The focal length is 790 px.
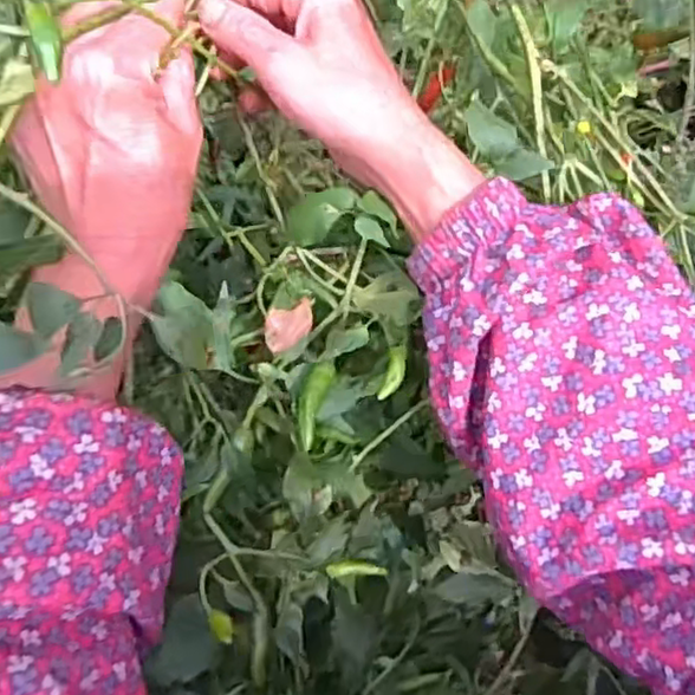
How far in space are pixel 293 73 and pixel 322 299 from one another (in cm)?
10.6

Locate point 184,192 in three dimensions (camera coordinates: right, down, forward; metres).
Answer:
(-0.064, -0.064, 0.332)

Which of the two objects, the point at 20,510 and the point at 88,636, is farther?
the point at 88,636

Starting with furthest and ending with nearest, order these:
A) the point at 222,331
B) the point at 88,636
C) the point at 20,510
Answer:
the point at 222,331, the point at 88,636, the point at 20,510

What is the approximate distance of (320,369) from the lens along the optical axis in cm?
36.7

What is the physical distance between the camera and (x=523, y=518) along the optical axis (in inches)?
12.24

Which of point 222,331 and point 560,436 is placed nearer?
point 560,436

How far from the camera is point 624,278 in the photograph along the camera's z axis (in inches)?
12.11

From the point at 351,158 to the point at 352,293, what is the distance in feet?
0.248

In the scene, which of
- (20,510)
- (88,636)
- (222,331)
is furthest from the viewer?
(222,331)

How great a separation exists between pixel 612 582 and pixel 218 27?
0.933 feet

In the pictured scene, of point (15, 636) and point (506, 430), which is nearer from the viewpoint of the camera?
point (15, 636)

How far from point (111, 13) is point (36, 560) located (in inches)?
7.89

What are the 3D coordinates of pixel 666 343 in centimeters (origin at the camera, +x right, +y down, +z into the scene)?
(12.5, -0.1, 29.8)

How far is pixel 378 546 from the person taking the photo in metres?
0.447

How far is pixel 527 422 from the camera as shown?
1.031 ft

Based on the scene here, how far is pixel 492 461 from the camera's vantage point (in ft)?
1.052

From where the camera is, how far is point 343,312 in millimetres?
383

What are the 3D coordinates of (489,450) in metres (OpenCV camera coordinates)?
(0.059, 0.042, 0.321)

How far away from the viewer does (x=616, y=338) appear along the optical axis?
11.69 inches

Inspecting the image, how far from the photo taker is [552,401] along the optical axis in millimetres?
309

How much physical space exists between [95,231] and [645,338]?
21.8 cm

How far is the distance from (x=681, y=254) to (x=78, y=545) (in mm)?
262
